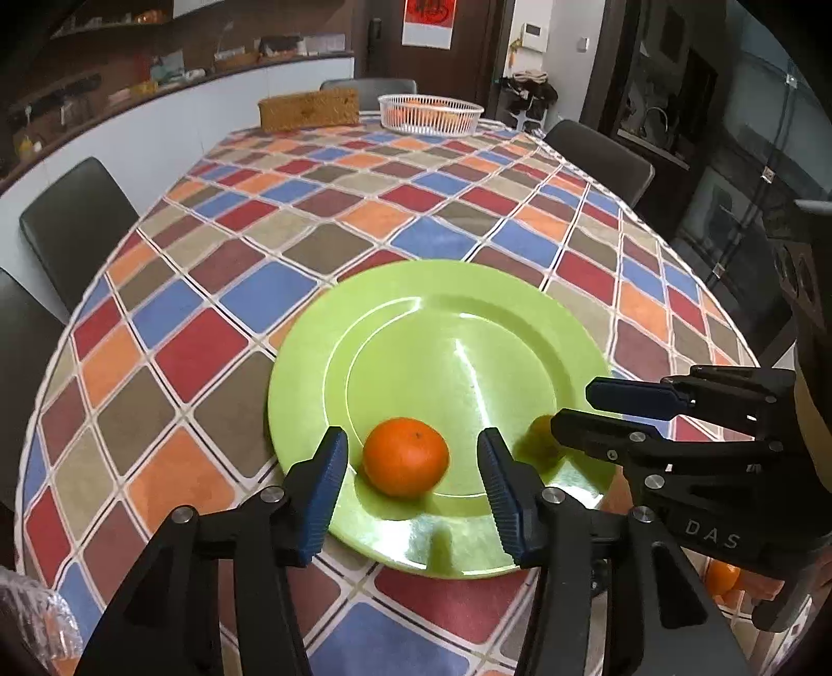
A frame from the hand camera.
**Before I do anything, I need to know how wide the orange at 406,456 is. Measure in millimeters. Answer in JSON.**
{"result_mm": 39}

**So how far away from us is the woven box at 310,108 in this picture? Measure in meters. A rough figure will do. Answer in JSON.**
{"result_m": 0.58}

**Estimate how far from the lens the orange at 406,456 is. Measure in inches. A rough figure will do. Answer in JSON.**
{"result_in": 5}

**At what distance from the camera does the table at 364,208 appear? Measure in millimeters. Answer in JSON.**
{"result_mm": 339}

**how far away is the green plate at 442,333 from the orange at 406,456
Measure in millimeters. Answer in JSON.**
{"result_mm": 108}

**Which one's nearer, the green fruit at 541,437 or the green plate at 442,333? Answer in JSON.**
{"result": "green fruit"}

